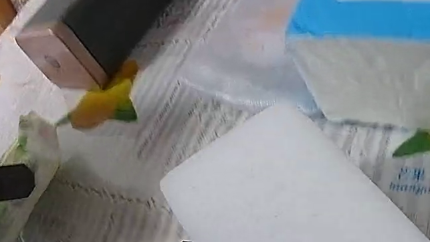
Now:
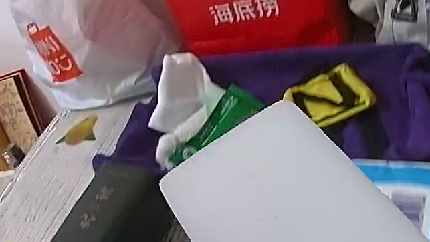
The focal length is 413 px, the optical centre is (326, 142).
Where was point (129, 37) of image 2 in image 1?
out of view
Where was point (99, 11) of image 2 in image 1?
out of view
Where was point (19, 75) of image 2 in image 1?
out of view
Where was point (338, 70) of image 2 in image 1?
out of view
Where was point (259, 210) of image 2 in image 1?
moved
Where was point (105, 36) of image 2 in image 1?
out of view
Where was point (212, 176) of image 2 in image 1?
moved
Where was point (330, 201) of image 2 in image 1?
moved
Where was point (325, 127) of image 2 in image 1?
out of view
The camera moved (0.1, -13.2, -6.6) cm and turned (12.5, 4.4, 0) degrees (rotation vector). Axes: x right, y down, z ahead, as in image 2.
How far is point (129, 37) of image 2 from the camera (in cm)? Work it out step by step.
Match in image 1: out of view, so can't triangulate
Estimated depth ≈ 51.5 cm
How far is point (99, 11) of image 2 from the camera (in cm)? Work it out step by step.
Match in image 1: out of view, so can't triangulate
Estimated depth ≈ 47.0 cm
